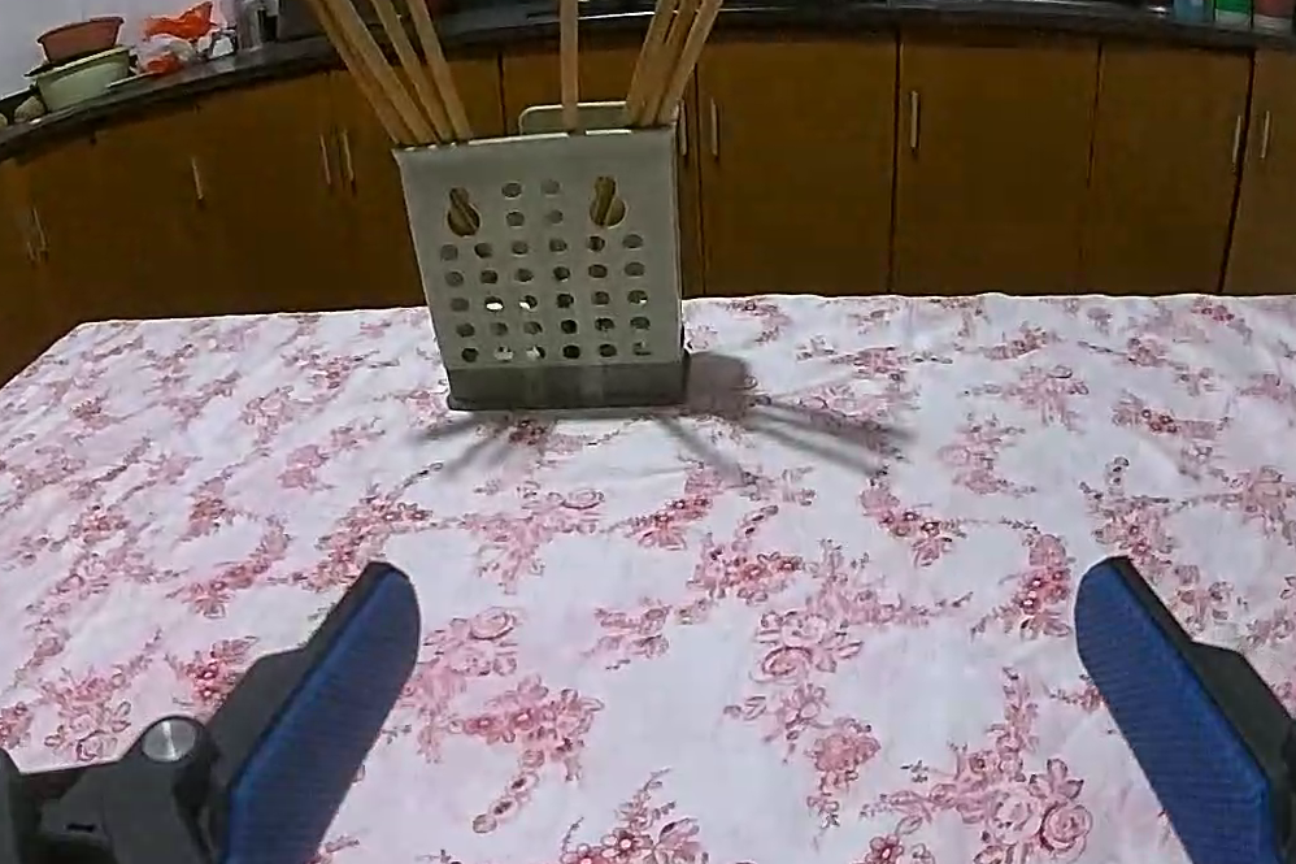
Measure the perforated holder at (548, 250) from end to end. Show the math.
True size: about 15.8 cm
Edges: (533, 108), (548, 407)
Size in the image = sqrt((548 - 533)^2 + (407 - 108)^2) = 299 px
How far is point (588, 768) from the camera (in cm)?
21.9
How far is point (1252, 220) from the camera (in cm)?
156.8
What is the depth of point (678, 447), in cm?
38.1
